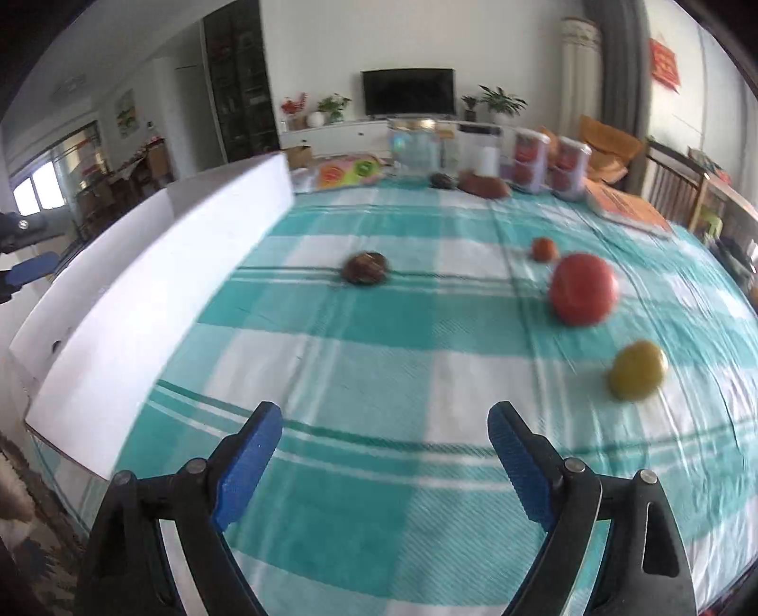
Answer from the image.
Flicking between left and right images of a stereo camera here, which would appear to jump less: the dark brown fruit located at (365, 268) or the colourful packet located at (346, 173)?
the colourful packet
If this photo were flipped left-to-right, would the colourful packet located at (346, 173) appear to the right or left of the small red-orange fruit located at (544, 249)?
right
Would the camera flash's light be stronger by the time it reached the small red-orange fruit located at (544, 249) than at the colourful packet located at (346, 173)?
yes
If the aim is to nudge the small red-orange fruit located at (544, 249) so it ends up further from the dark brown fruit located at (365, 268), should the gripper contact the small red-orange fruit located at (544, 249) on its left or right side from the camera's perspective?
left
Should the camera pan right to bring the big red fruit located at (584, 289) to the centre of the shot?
yes
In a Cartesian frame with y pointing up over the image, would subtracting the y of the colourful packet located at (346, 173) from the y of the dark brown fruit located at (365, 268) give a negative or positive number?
negative
